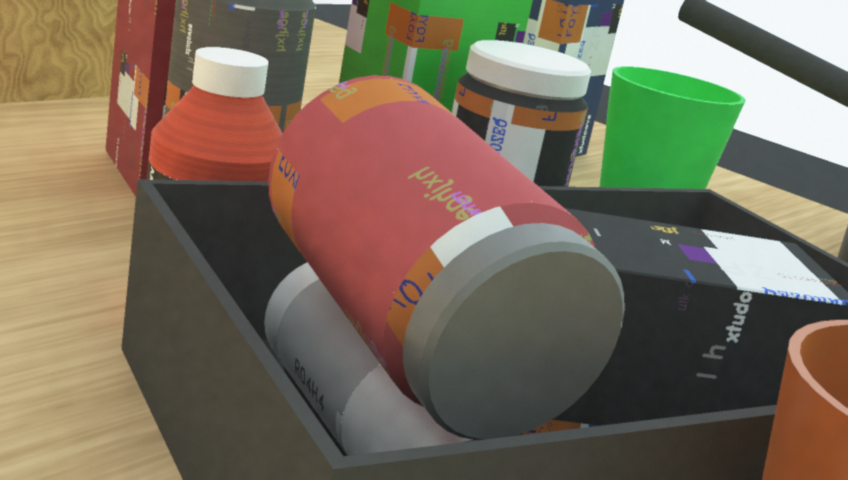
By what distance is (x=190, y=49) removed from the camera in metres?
0.51

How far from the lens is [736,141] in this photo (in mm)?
5032

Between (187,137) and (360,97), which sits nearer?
(360,97)

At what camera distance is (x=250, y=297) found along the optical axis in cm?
45.7

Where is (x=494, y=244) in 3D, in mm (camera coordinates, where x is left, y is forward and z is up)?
(-20, 298, -1)

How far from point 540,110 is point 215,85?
0.17 m

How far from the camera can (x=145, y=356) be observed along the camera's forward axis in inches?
16.16

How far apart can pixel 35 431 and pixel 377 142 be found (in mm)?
162

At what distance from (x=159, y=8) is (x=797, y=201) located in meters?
0.55

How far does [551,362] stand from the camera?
0.32m

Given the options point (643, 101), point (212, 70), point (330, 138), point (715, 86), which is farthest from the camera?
point (715, 86)

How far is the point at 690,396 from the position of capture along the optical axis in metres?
0.43

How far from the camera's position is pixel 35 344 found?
17.21 inches

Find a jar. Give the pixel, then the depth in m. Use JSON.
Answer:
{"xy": [445, 258], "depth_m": 0.303}

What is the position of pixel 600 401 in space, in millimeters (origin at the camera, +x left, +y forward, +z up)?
(-70, 426, -64)

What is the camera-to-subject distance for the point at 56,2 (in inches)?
28.68

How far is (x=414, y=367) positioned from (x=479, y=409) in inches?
1.05
